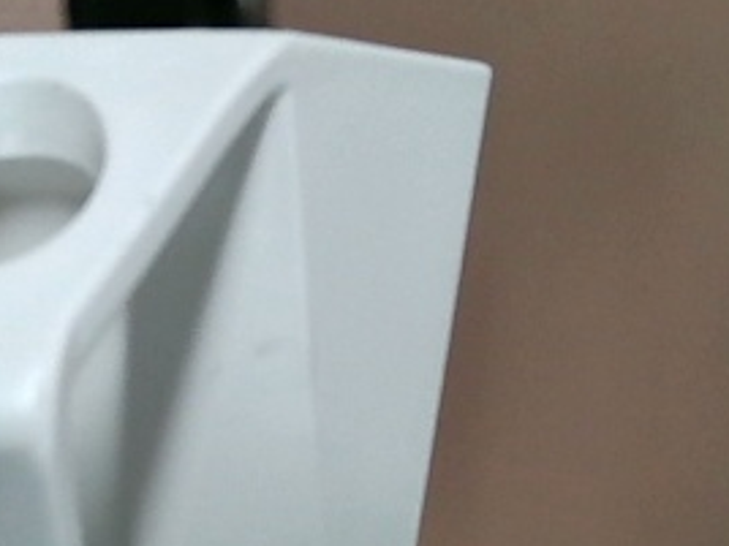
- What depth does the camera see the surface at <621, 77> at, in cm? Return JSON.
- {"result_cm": 64.1}
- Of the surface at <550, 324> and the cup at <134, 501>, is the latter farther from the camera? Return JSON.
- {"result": false}
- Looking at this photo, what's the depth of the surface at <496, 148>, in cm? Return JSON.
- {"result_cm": 61.7}
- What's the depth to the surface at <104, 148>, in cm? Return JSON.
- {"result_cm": 10.8}
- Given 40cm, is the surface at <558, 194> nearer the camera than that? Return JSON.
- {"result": false}
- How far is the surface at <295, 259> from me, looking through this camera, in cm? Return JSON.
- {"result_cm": 13.0}
